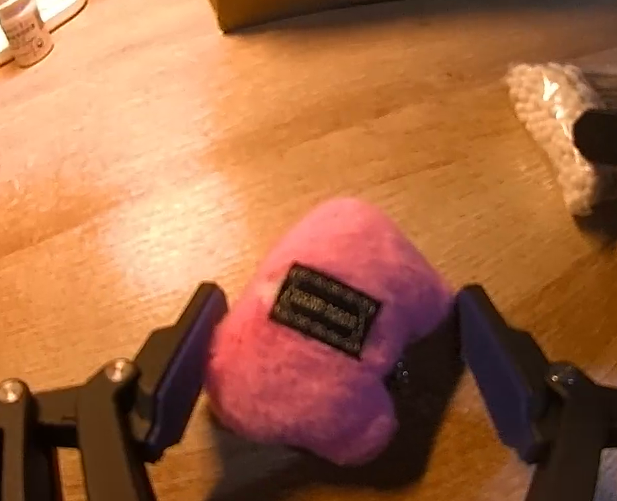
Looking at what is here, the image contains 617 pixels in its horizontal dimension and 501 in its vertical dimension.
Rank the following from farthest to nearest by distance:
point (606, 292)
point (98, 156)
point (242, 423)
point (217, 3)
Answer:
point (217, 3) > point (98, 156) > point (606, 292) > point (242, 423)

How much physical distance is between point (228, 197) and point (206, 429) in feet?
0.276

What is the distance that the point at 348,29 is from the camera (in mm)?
200

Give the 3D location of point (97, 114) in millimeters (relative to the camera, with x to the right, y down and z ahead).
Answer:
(-110, -66, 180)

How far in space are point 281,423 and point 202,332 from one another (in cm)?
3.0

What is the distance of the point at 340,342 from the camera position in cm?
9.5

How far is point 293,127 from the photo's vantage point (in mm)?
166

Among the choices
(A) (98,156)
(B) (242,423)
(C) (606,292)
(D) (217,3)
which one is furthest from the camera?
(D) (217,3)

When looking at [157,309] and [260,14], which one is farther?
[260,14]

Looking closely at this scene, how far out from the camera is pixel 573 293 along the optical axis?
123mm

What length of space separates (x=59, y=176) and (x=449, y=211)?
0.171m

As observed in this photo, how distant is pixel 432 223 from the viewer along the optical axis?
0.462ft

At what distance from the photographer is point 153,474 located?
105 mm

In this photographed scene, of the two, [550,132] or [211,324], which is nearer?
[211,324]

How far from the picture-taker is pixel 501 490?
0.316ft

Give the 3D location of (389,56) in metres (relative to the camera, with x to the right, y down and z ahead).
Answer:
(0.041, -0.098, 0.186)

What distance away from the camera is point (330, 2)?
0.205m

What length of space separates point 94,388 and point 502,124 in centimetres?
18.0

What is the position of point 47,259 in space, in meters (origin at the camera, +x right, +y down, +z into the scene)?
(-0.107, 0.008, 0.141)

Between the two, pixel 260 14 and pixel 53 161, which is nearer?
pixel 53 161

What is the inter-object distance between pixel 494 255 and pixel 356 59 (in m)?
0.120

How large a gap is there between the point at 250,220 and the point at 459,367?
0.087 m

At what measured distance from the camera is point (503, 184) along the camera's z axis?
146 millimetres
